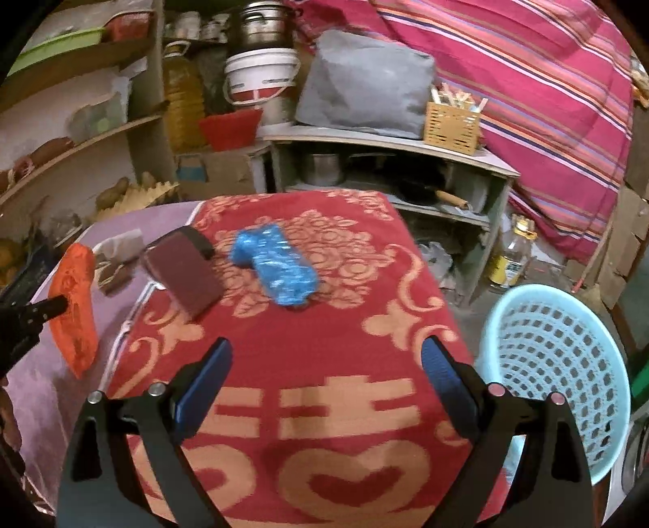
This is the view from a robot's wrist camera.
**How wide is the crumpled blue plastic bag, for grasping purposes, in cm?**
Roughly 4.8cm

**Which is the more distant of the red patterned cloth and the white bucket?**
The white bucket

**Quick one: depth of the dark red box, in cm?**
Roughly 22.1cm

